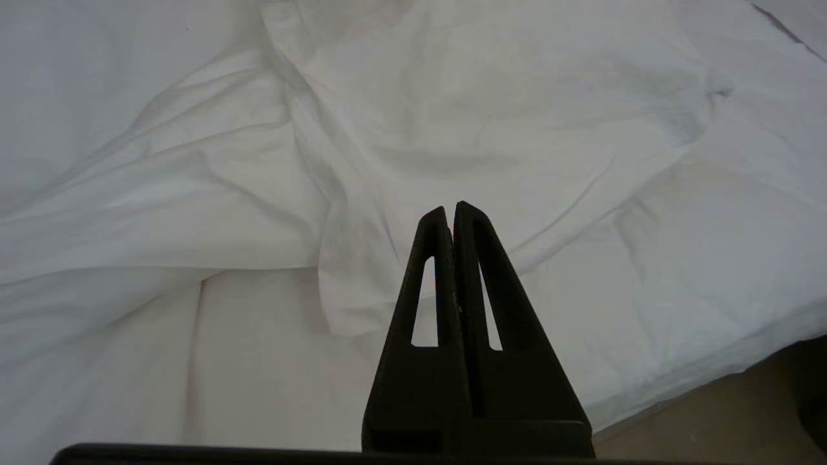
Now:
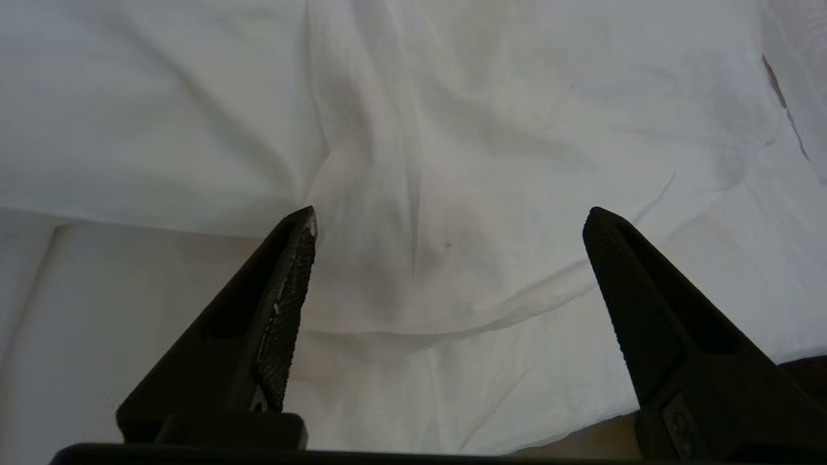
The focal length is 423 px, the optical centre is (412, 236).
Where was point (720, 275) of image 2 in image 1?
[756, 216]
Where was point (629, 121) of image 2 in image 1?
[550, 121]
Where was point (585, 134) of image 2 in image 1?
[511, 142]
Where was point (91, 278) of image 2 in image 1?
[221, 306]
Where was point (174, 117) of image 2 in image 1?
[240, 210]
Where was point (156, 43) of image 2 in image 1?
[225, 178]
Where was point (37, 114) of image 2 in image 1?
[185, 223]
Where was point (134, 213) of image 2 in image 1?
[233, 261]
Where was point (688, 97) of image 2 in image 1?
[601, 86]
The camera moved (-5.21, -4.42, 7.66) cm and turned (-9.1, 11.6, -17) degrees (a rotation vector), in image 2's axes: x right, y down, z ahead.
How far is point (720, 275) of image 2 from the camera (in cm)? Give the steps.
Match in image 1: (756, 216)
Lens distortion: small
With the camera's turn undone = (756, 216) rotated by (9.1, -11.6, 17) degrees = (635, 233)
Parallax in x = 635 - 720 = -85 px
Pixels from centre = 635 - 412 = 223 px
Depth = (focal length * move right - pixels from centre * move ahead) / parallax = (423 * (-5.21) - 223 * 7.66) / (-85) = (-2203.83 - 1708.18) / (-85) = -3912.01 / (-85) = 46.0 cm
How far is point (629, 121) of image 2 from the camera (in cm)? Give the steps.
Match in image 1: (550, 121)
Lens distortion: small
With the camera's turn undone = (550, 121) rotated by (9.1, -11.6, 17) degrees = (502, 88)
Parallax in x = 502 - 629 = -127 px
Pixels from centre = 502 - 412 = 90 px
Depth = (focal length * move right - pixels from centre * move ahead) / parallax = (423 * (-5.21) - 90 * 7.66) / (-127) = (-2203.83 - 689.4) / (-127) = -2893.23 / (-127) = 22.8 cm
